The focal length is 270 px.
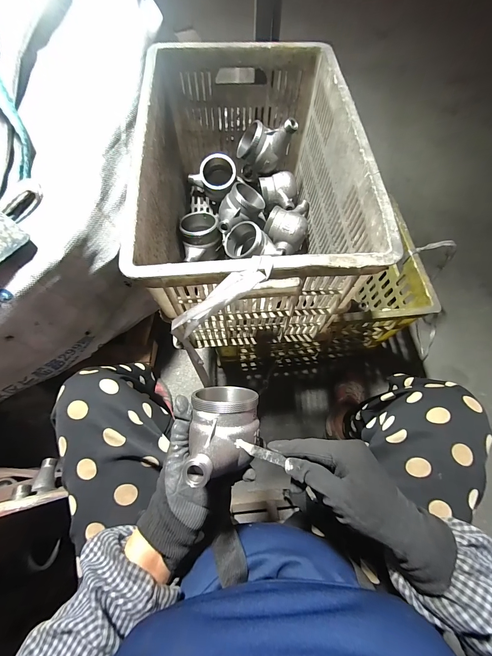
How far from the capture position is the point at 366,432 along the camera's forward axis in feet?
1.648

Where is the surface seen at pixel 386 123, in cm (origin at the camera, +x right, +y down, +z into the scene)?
(69.0, -100.5, 133.8)

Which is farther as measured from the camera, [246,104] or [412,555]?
[246,104]

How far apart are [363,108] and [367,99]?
0.110 metres

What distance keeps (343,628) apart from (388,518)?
84 mm

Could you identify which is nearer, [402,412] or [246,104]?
[402,412]

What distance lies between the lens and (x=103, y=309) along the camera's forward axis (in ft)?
1.870

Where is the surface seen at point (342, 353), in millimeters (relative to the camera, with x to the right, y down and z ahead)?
(307, 79, 865)

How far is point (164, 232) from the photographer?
1.445 feet

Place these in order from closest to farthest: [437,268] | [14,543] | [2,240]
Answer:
[14,543]
[2,240]
[437,268]

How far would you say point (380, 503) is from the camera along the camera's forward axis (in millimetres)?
240

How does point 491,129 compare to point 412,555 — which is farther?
point 491,129

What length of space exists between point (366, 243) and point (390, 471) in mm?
315

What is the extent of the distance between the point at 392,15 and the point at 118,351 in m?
2.322

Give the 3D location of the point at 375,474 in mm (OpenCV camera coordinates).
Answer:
(120, 136, 252)

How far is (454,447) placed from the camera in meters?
0.354

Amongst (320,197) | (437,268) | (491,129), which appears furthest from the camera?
(491,129)

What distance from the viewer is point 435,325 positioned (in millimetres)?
910

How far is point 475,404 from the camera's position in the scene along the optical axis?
37.8cm

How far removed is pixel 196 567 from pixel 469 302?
3.749 ft

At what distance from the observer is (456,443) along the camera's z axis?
356mm

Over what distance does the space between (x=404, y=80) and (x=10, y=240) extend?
234.4cm

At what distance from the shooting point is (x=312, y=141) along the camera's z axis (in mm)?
561
